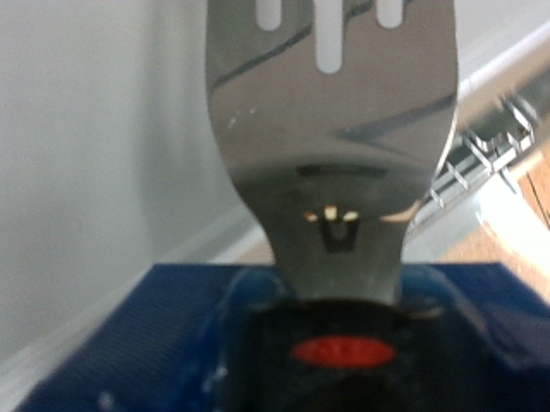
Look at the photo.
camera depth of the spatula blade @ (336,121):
9.9 cm
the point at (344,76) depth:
10.0 cm
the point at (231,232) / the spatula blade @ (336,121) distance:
7.3 cm
